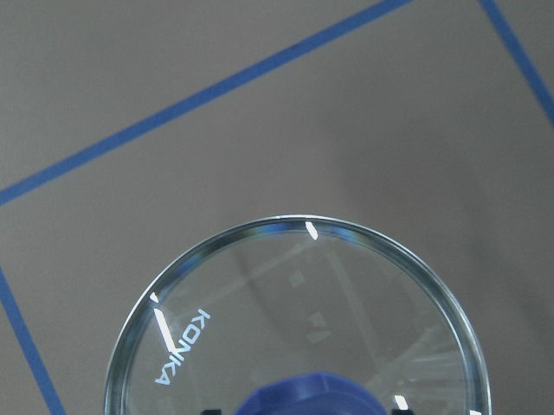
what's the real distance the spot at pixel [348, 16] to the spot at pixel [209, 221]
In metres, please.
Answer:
0.175 metres.
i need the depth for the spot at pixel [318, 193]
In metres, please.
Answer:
0.280 metres.
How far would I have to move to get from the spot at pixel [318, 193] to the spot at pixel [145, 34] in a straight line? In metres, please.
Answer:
0.170 metres.
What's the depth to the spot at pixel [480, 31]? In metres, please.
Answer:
0.278 metres.
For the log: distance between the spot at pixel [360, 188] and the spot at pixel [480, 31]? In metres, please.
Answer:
0.138 metres.
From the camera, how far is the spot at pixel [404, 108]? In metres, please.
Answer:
0.279 metres.
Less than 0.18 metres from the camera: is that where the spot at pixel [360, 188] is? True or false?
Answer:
False.
